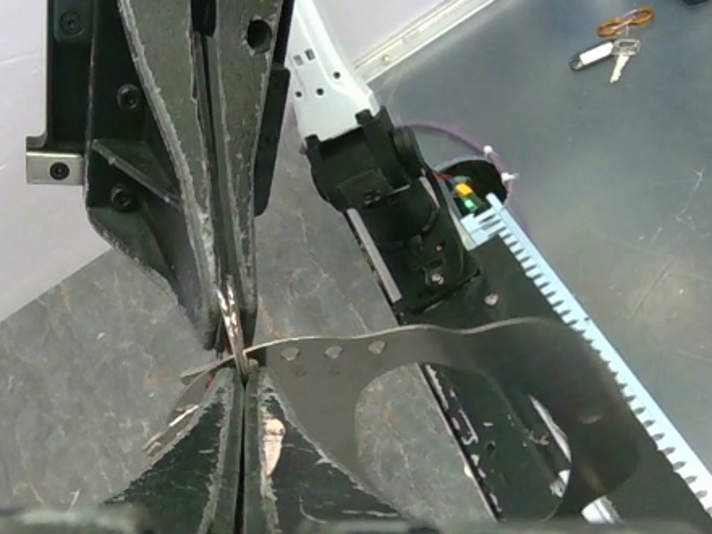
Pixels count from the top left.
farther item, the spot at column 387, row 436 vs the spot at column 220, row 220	spot at column 387, row 436
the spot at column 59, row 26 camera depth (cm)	18.7
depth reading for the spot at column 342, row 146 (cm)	58.0
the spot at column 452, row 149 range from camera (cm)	73.8
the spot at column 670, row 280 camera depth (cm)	55.4
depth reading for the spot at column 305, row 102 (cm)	56.7
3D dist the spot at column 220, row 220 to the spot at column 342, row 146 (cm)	42.4
